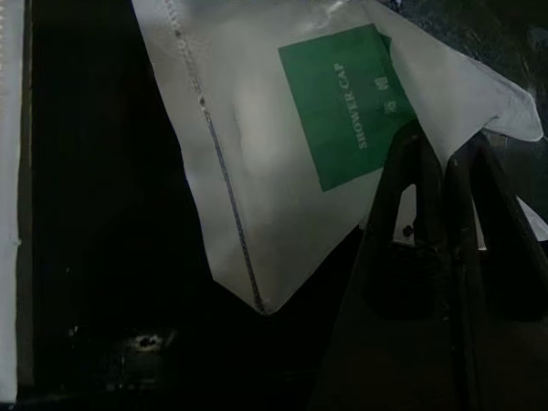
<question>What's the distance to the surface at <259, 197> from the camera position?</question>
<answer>approx. 0.146 meters</answer>
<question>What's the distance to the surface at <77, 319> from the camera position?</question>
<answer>approx. 0.161 meters</answer>
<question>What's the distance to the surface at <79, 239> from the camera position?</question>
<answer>approx. 0.159 meters</answer>
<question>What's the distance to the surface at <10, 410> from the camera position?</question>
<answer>approx. 0.162 meters</answer>
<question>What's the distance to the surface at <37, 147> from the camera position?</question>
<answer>approx. 0.156 meters</answer>
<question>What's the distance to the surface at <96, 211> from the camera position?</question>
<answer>approx. 0.158 meters</answer>
